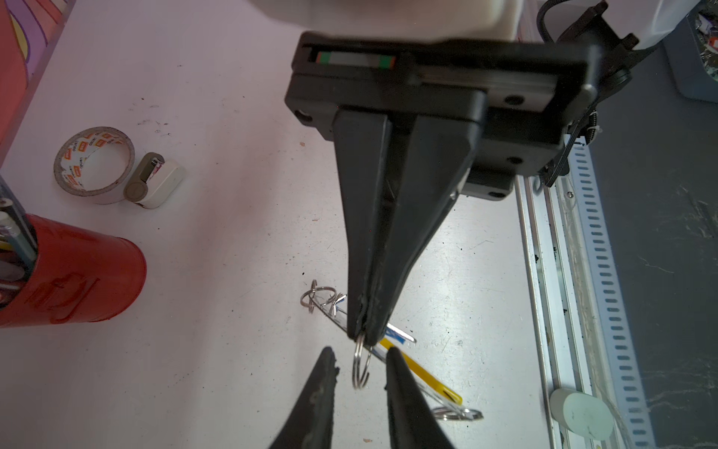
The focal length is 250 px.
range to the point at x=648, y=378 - 320 millimetres
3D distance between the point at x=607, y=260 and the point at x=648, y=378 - 141 millimetres
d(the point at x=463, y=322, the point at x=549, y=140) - 286 millimetres
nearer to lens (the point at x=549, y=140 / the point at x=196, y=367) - The point at x=549, y=140
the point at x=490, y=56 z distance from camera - 77 millimetres
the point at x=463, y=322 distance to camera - 322 millimetres
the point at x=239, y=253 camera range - 321 millimetres
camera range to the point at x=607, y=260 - 359 millimetres
